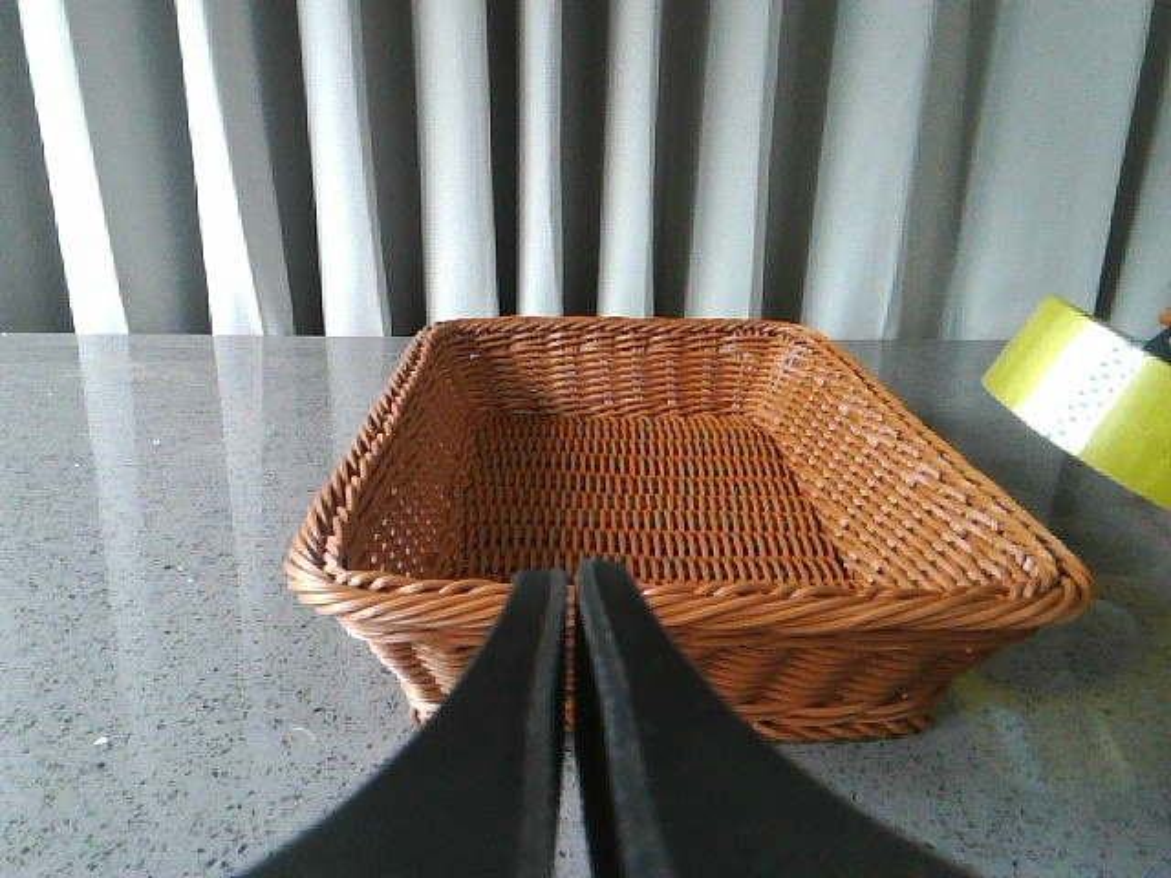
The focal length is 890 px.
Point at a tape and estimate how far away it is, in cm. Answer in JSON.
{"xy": [1100, 410], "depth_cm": 26.8}
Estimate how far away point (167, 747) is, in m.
0.294
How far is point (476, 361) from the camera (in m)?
0.560
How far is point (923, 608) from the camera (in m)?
0.258
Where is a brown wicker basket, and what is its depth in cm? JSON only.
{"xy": [831, 562], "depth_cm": 40.0}
